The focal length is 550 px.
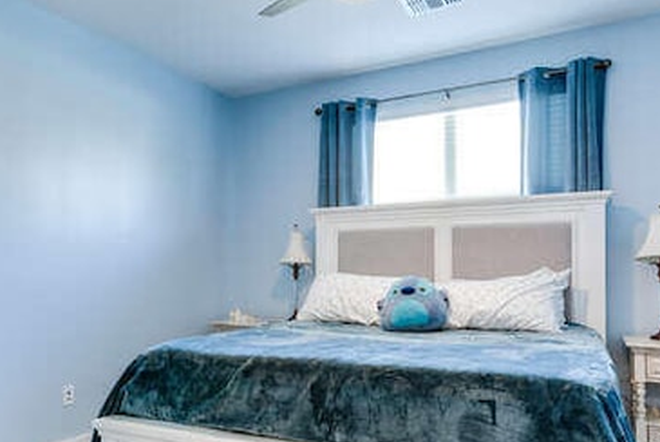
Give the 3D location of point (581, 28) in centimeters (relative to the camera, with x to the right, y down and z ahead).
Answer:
(154, -118, 370)

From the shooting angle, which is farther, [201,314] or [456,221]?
[201,314]

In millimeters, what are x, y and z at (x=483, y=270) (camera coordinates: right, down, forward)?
(951, 325, 3537)

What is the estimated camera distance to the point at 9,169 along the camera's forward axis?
9.34 feet

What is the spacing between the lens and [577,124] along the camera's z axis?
358 cm

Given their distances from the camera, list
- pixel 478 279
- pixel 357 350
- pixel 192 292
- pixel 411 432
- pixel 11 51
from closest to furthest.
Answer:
pixel 411 432, pixel 357 350, pixel 11 51, pixel 478 279, pixel 192 292

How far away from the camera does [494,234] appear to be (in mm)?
3570

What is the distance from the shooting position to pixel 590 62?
141 inches

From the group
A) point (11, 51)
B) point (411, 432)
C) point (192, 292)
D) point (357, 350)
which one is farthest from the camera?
point (192, 292)

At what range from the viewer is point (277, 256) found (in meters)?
4.50

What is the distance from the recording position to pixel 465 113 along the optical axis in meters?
4.04

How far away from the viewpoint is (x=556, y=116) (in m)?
3.70

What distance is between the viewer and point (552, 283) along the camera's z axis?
3129mm

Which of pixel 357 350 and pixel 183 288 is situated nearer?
pixel 357 350

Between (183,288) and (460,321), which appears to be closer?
(460,321)

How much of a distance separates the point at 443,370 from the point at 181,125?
3146mm

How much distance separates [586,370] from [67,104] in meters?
3.02

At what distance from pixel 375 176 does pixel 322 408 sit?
2.64 m

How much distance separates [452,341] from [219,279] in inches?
103

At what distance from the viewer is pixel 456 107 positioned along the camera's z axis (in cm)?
404

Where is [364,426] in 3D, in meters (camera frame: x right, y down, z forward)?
(0.11, 0.66, 1.73)

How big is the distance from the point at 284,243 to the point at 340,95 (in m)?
1.25

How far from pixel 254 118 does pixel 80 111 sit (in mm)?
1686
